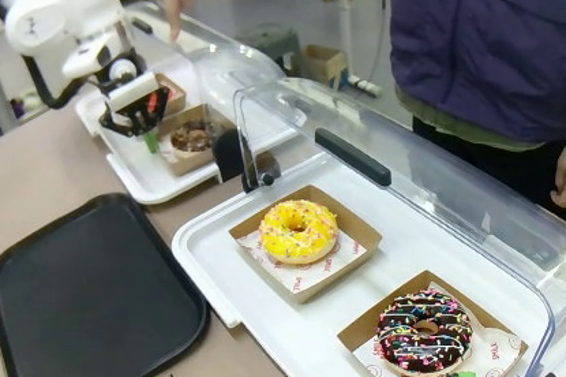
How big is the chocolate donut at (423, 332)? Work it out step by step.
Physical span ~ 9.0 cm
Edges: (380, 346), (468, 322)
Span in pixels = sqrt((468 - 380)**2 + (346 - 322)**2) = 91 px
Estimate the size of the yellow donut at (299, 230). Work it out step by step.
Physical span ~ 9.0 cm
Edges: (261, 232), (336, 232)
Span in pixels = 336 - 261 = 75 px
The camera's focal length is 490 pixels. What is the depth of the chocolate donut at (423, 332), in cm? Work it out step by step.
Distance from the camera = focal length * physical span / span in pixels = 490 * 9.0 / 91 = 48.5 cm
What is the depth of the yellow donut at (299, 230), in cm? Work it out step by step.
Distance from the camera = focal length * physical span / span in pixels = 490 * 9.0 / 75 = 58.8 cm
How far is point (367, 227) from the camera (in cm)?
58.9
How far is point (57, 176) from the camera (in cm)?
77.7
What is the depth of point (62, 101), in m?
0.67
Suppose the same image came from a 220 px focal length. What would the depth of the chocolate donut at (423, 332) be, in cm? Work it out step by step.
Distance from the camera = focal length * physical span / span in pixels = 220 * 9.0 / 91 = 21.8 cm
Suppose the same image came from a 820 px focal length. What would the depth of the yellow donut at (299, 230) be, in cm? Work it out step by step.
Distance from the camera = focal length * physical span / span in pixels = 820 * 9.0 / 75 = 98.4 cm
